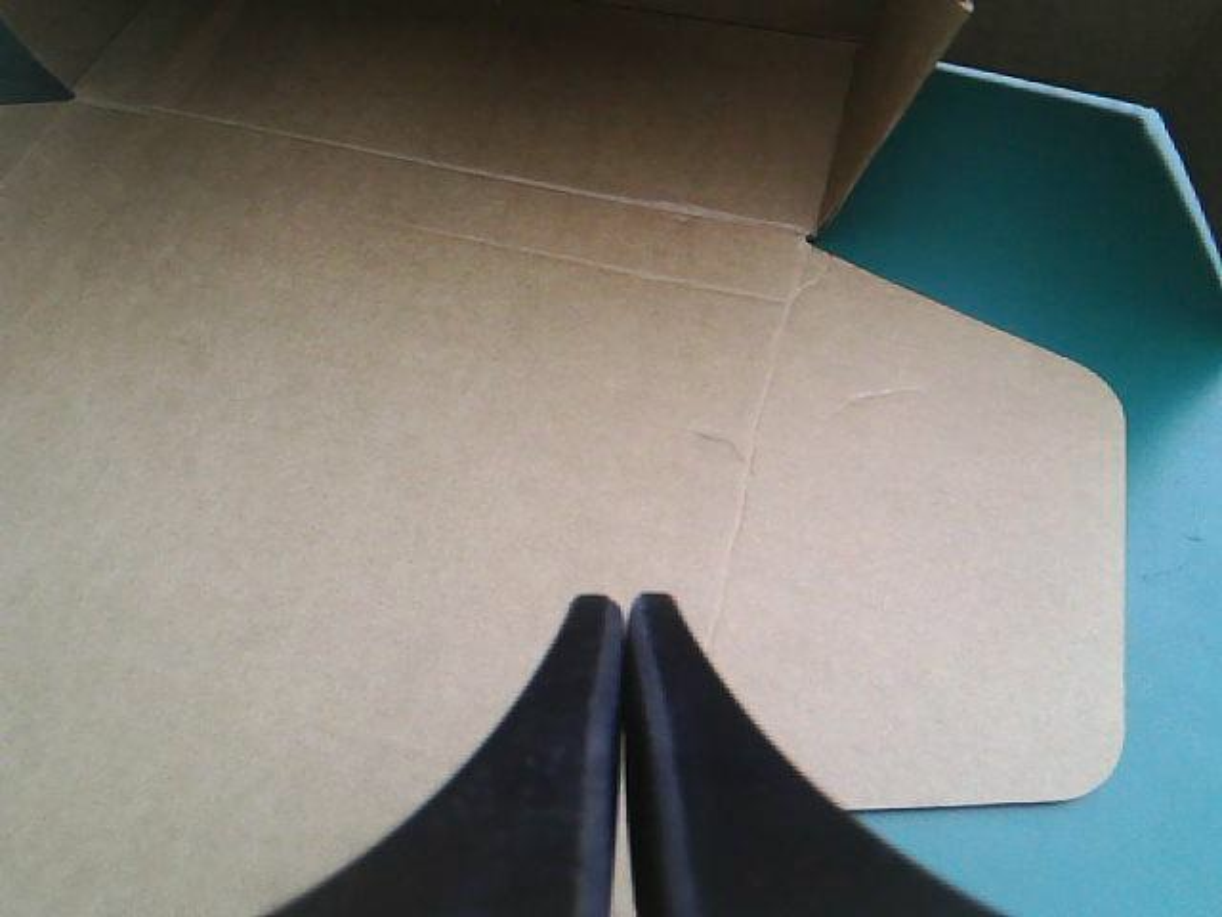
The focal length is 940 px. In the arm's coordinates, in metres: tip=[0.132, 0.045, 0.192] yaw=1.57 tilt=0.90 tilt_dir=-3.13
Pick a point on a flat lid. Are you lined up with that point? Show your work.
Flat lid: pixel (346, 440)
Going straight down, the gripper lands at: (614, 806)
Gap right in the image ≈ -0.078 m
Gap up in the image ≈ 0.096 m
Image right, in the arm's axes = (cos(yaw), sin(yaw)) = (cos(1.57), sin(1.57)) = (0.001, 1.000)
Image up, in the arm's axes = (-sin(yaw), cos(yaw)) = (-1.000, 0.001)
Move = gap right * image right + gap up * image up = -0.078 * (0.001, 1.000) + 0.096 * (-1.000, 0.001) = (-0.096, -0.078) m
Target = tip + move = (0.132, 0.045) + (-0.096, -0.078) = (0.036, -0.033) m
Distance to move = sqrt((-0.096)^2 + (-0.078)^2) = 0.124 m
Lined up (within 0.02 m)? 0.124 >= 0.02, so no
